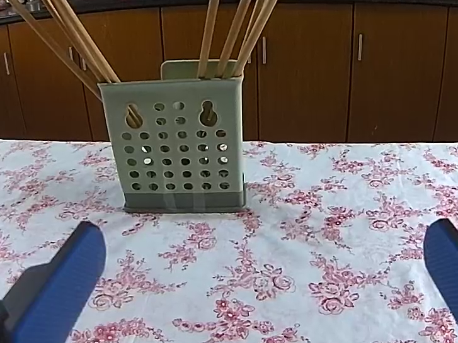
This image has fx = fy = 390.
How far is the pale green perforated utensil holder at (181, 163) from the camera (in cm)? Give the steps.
Physical size ≈ 15.5 cm
Edge pixels: (170, 61), (175, 211)
Apparent size = √((175 − 170)² + (211 − 61)²) = 150 px
Distance from the camera = focal length × physical size / apparent size = 390 × 15.5 / 150 = 40.3 cm
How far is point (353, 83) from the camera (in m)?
1.570
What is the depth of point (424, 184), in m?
0.431
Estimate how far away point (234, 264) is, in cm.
31.7
